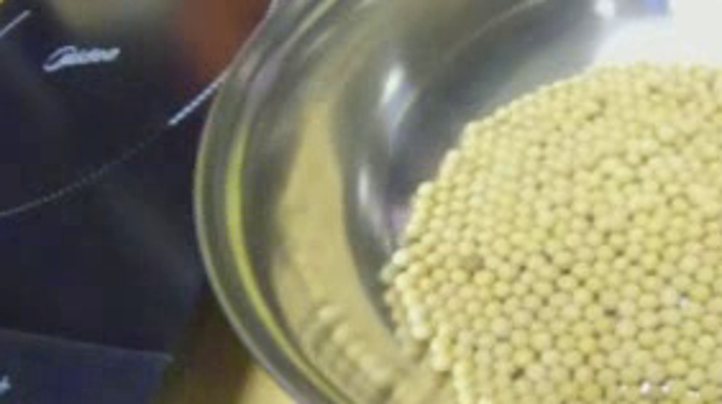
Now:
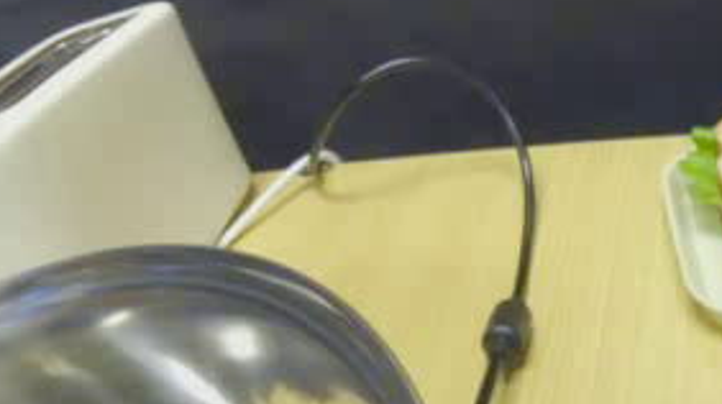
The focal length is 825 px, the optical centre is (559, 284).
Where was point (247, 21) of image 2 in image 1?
out of view
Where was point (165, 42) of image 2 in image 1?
out of view
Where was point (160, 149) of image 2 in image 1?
out of view
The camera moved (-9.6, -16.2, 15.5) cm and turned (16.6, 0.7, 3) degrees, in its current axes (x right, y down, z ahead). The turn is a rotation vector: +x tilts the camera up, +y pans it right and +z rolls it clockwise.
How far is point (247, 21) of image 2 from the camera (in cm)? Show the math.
In image 1: out of view, so can't triangulate
Estimated depth ≈ 60.3 cm
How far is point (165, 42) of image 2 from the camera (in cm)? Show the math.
In image 1: out of view, so can't triangulate
Estimated depth ≈ 44.7 cm
